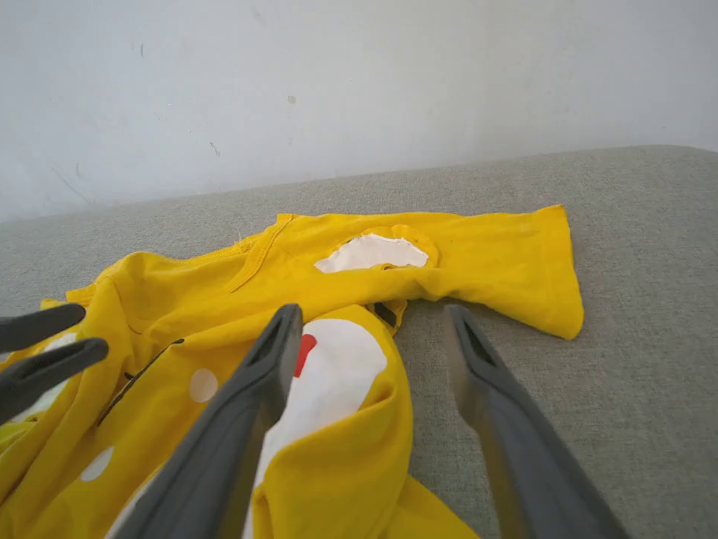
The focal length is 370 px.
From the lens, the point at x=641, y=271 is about 217mm away.
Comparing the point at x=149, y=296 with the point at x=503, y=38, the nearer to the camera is the point at x=149, y=296.
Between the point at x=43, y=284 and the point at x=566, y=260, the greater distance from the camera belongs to the point at x=43, y=284.
